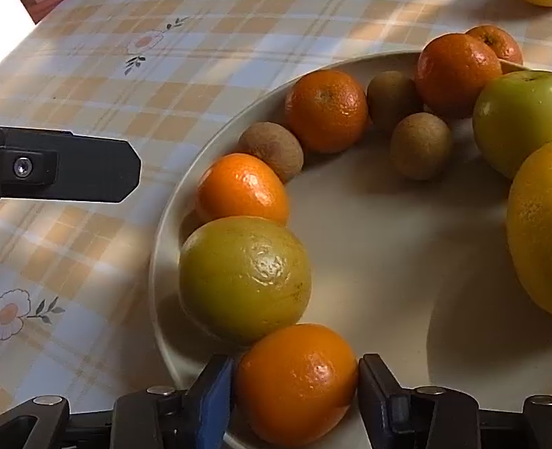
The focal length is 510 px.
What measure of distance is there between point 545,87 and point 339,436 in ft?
0.476

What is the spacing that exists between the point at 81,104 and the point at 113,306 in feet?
0.591

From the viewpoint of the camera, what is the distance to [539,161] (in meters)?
0.150

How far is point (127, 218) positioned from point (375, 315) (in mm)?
137

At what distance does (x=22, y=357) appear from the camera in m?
0.222

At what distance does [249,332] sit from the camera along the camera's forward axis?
163mm

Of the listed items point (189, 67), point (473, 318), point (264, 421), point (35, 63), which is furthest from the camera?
point (35, 63)

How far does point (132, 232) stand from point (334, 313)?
115 mm

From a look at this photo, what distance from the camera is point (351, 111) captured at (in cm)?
21.7

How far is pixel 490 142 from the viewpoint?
0.612 ft

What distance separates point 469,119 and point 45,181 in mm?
171

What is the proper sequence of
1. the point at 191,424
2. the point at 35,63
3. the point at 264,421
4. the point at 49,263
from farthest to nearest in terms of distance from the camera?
1. the point at 35,63
2. the point at 49,263
3. the point at 264,421
4. the point at 191,424

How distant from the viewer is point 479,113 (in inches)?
7.53

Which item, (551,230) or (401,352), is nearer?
(551,230)

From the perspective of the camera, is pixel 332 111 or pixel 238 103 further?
pixel 238 103

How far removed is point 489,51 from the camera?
200mm

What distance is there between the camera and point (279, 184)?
20.4 cm

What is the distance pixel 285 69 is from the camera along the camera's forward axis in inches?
11.68

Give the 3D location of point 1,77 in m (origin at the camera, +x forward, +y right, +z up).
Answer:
(0.422, -0.254, 0.137)

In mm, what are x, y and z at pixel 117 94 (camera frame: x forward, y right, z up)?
(333, -107, 88)

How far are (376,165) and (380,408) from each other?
0.141m

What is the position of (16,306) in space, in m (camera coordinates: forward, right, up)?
(0.243, -0.135, -0.041)

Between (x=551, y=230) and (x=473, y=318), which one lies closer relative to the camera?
(x=551, y=230)
